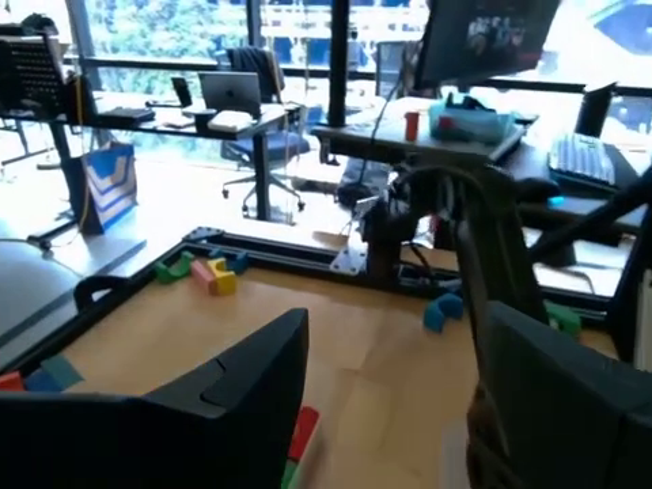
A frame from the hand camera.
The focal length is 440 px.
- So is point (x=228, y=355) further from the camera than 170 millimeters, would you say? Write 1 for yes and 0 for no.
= 0
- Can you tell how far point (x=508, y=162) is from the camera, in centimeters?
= 106
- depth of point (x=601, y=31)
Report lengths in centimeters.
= 288
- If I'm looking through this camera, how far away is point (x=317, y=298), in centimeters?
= 70
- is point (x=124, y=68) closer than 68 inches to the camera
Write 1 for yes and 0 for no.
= 0
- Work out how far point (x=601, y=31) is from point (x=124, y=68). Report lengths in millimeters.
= 3431
